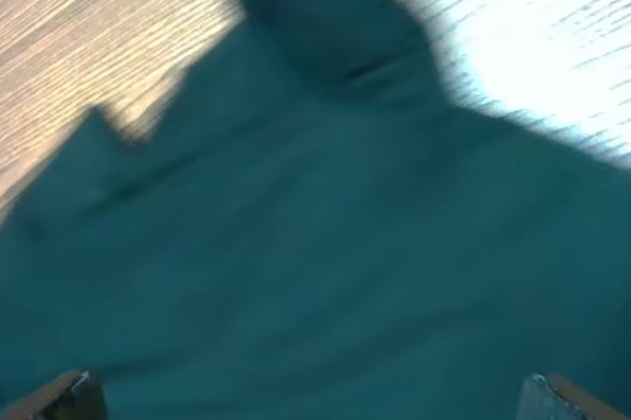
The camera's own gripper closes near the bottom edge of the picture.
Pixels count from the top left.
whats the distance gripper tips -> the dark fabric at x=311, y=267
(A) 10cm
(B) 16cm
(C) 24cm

C

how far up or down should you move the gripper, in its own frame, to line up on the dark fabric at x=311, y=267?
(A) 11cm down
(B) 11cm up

A

